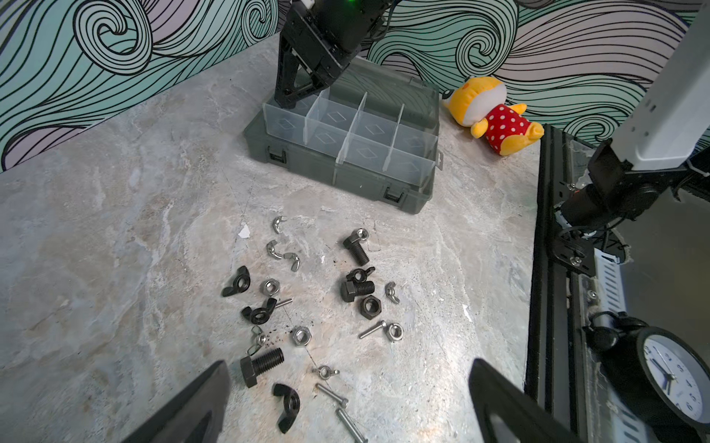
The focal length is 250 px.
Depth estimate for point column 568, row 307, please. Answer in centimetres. About 36.5 centimetres
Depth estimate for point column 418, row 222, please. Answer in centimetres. About 39.9 centimetres
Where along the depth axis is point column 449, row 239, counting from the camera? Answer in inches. About 15.4 inches
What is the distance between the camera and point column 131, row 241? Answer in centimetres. About 31.0 centimetres
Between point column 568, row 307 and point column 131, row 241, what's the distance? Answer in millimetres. About 604 millimetres
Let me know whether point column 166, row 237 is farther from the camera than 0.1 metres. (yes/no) Yes
